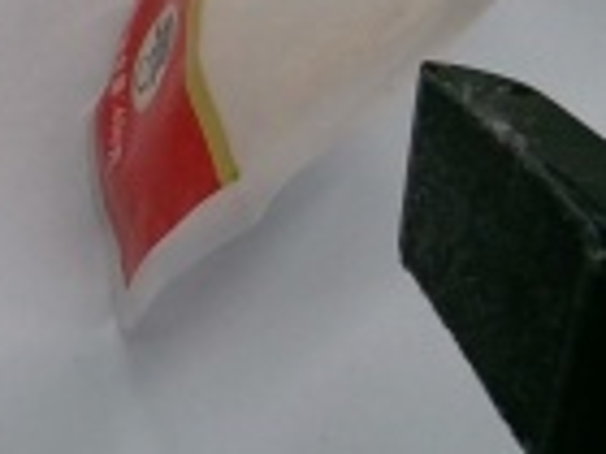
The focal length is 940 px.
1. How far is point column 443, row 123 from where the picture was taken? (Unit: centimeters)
Approximately 10.2 centimeters.
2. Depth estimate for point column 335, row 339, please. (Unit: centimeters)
About 22.2 centimeters from the camera.
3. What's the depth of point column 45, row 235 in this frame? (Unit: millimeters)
Close to 194 millimeters.
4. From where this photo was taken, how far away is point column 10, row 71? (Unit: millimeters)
Around 204 millimeters.
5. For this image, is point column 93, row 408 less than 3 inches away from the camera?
No.
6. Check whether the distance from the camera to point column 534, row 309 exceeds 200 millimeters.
No.
